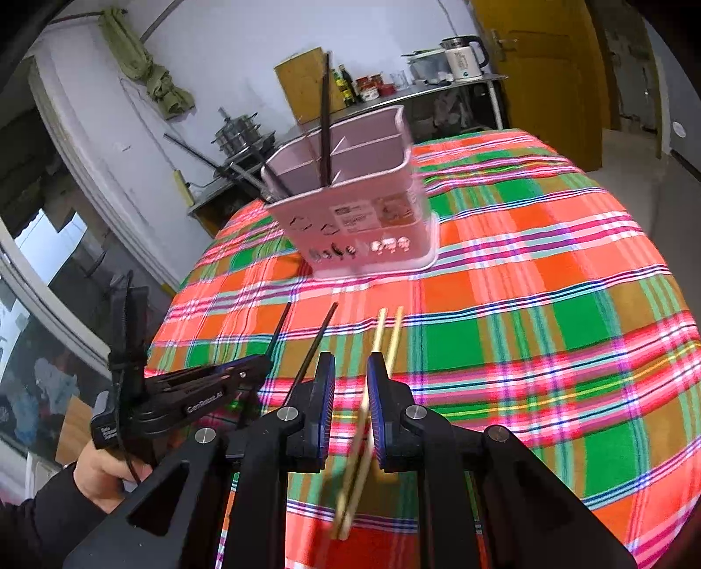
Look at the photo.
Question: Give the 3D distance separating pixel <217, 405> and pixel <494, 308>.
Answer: Approximately 22.4 cm.

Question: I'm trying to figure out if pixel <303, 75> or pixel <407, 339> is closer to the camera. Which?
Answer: It looks like pixel <407, 339> is nearer.

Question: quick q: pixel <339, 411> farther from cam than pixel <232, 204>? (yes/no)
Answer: No

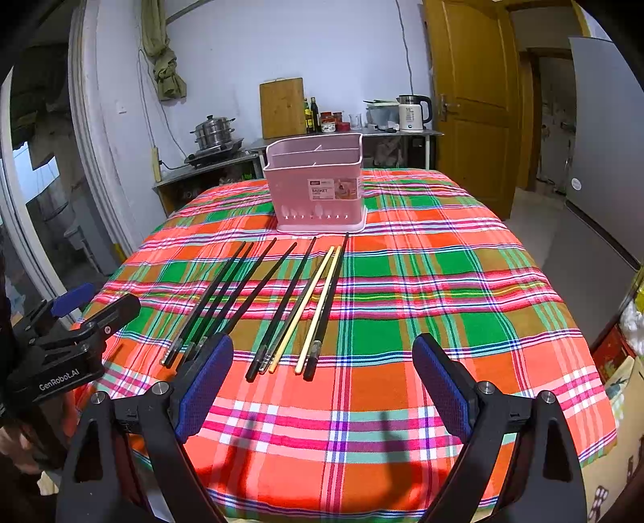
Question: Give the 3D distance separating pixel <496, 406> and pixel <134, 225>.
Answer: Approximately 165.4 cm.

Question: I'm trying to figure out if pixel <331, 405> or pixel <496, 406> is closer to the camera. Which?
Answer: It looks like pixel <496, 406> is nearer.

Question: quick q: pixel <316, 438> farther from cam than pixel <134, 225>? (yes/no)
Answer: No

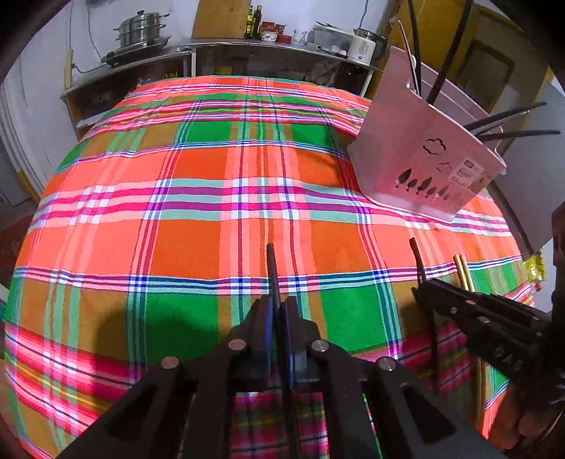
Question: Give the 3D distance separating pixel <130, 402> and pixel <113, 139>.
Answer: Approximately 26.2 cm.

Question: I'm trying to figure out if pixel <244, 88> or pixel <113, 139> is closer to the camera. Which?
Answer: It looks like pixel <113, 139> is nearer.

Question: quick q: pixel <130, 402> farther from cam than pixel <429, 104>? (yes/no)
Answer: No

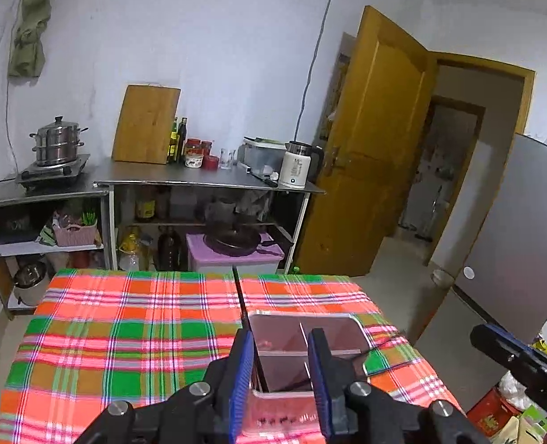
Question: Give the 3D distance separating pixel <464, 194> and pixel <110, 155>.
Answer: Approximately 319.2 cm.

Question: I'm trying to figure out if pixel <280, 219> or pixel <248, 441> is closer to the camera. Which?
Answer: It looks like pixel <248, 441> is nearer.

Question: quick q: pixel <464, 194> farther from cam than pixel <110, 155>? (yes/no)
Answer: Yes

